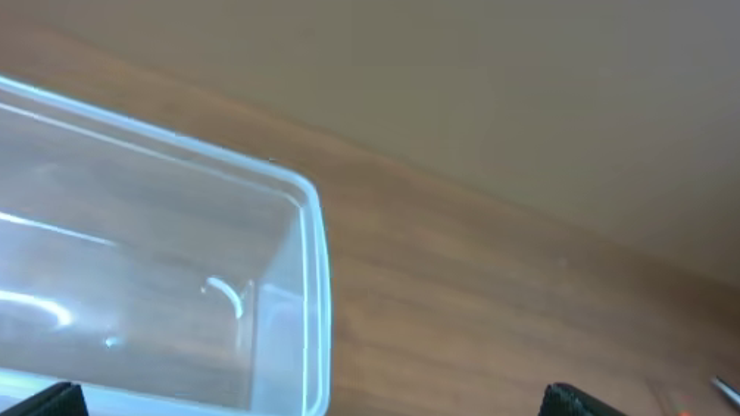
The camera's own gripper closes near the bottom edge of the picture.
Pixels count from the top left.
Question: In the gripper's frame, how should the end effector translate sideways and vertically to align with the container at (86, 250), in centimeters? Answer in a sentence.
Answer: Shift 16.0 cm left and 8.0 cm down.

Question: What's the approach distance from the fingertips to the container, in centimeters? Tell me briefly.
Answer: 22.1 cm or so.

